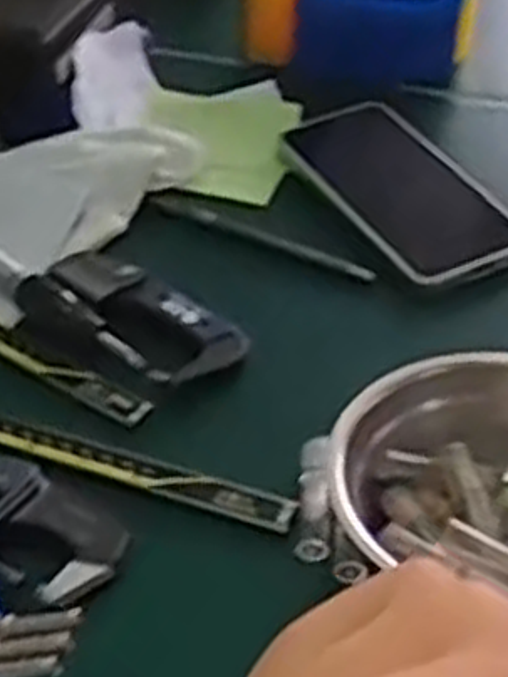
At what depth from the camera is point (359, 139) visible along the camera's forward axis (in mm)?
679

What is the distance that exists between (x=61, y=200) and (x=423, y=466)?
248 millimetres

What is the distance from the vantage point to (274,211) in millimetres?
646

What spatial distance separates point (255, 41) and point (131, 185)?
156 mm

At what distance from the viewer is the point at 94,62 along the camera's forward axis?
2.262ft

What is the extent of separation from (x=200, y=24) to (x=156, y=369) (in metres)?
0.381

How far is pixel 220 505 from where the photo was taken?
0.499m

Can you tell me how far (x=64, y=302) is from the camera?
575 millimetres

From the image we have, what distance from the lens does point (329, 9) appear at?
0.728m

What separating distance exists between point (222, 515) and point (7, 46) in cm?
30.1

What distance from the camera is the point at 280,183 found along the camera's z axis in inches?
25.92

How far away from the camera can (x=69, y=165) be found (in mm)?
638

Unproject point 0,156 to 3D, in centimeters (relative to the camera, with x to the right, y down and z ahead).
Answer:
(-13.8, -9.9, 65.9)

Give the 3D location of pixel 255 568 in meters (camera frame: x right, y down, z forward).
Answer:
(0.000, 0.091, 0.478)

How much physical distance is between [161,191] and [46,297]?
110 mm

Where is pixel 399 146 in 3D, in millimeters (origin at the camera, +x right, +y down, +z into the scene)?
(79, -105, 668)

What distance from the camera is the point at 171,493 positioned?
50.5cm

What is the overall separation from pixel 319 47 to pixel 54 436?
330 mm
